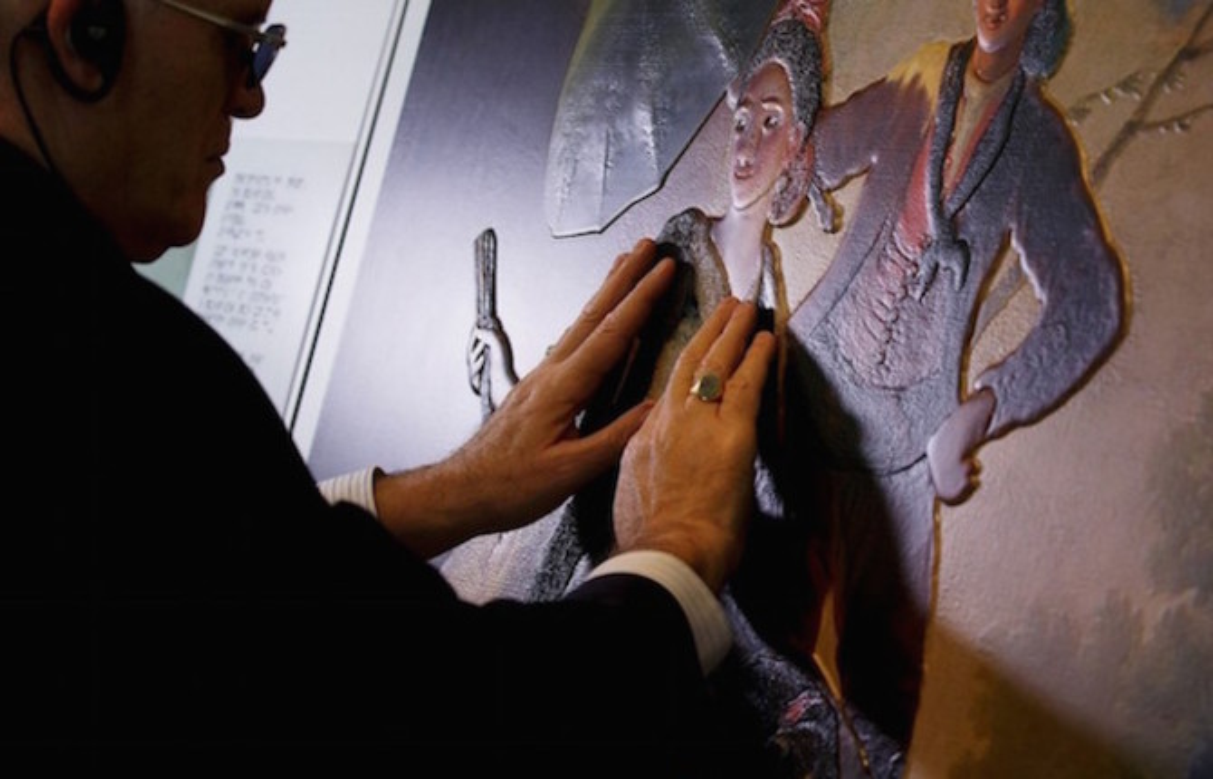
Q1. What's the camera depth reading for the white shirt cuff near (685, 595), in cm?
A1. 104.0cm.

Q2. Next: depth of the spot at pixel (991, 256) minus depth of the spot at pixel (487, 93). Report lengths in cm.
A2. -47.9cm.

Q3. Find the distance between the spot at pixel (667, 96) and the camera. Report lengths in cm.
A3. 133.0cm.

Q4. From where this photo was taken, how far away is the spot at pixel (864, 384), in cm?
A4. 111.3cm.

